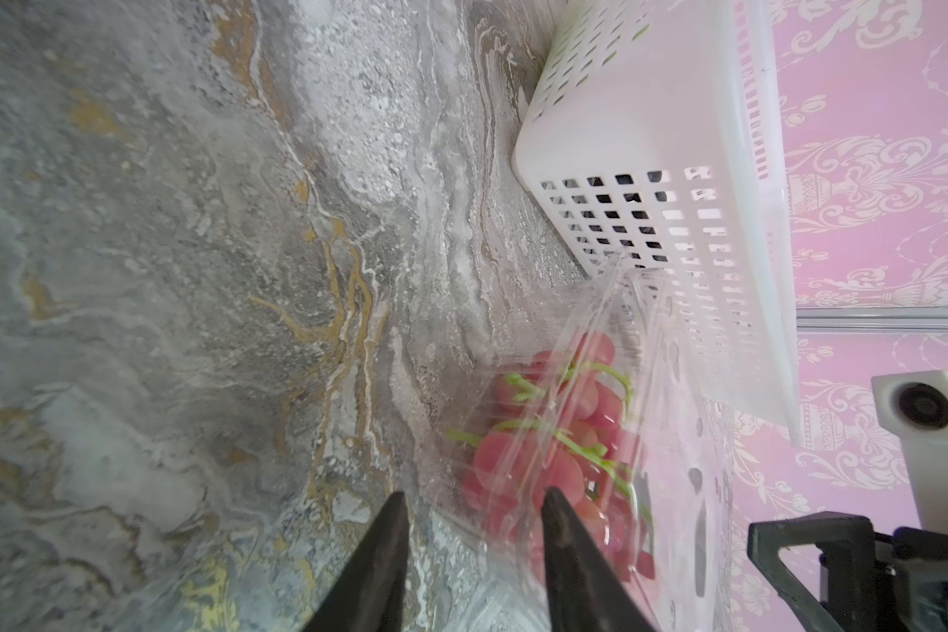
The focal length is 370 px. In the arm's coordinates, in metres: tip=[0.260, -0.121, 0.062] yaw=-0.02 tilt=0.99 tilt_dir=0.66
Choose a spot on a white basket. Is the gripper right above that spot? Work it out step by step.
White basket: at (652, 168)
Spot straight below the gripper: (364, 461)
Offset right in the picture ≈ 0.073 m
Offset up in the picture ≈ 0.100 m
Picture right, in the arm's axes = (cos(yaw), sin(yaw)) = (cos(-0.02), sin(-0.02)) = (1.000, -0.020)
Picture up, in the arm's axes = (-sin(yaw), cos(yaw)) = (0.020, 1.000)
Move = offset right × picture right + offset up × picture up = 0.073 × (1.000, -0.020) + 0.100 × (0.020, 1.000) = (0.075, 0.099) m
Goal = tip + move = (0.260, -0.121) + (0.075, 0.099) = (0.335, -0.022) m
Length of the move = √(0.075² + 0.099²) = 0.124 m
Lined up (within 0.02 m)? 0.124 ≥ 0.02, so no
